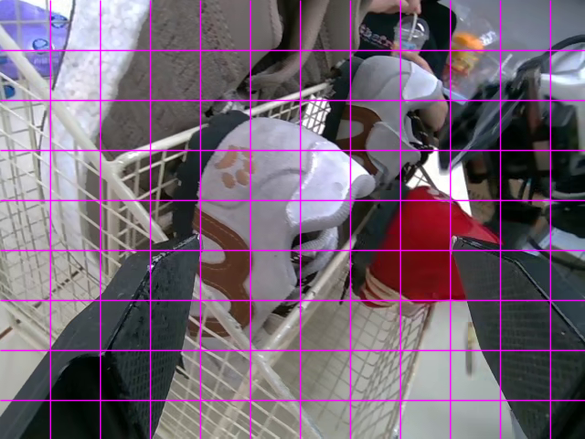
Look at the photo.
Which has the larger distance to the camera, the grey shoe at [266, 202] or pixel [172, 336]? The grey shoe at [266, 202] is farther.
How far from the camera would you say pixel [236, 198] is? Depth: 5.4 inches.
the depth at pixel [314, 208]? The depth is 5.2 inches.
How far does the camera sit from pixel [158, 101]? Roughly 5.9 inches.
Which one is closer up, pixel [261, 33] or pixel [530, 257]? The closer one is pixel [530, 257].
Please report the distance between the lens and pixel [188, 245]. Maybe 3.6 inches.
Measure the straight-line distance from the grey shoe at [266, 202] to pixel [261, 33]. Just about 2.6 inches.
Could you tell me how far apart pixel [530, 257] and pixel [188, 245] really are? I get 3.0 inches.
